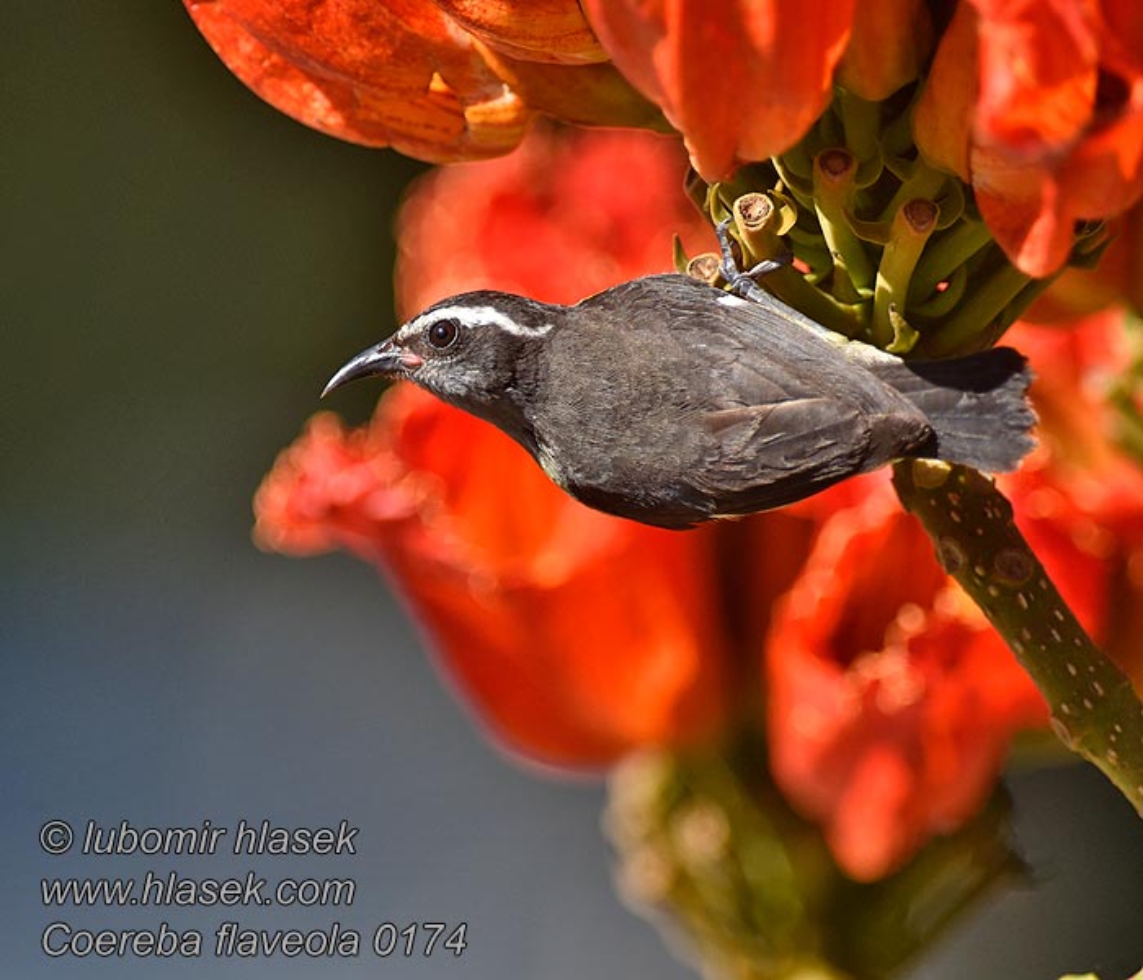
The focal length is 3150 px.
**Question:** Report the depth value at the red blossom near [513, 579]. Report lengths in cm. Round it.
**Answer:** The red blossom near [513, 579] sits about 55 centimeters away.

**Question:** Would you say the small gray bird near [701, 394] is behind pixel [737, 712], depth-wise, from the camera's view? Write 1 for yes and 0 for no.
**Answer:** 0

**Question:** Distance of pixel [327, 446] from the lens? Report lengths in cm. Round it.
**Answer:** 57 centimeters or so.

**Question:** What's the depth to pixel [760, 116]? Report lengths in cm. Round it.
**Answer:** Roughly 39 centimeters.

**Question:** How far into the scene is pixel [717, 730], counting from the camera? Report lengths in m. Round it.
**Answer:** Depth: 0.57 meters.

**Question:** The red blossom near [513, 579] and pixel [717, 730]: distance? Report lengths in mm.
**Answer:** Close to 50 millimeters.

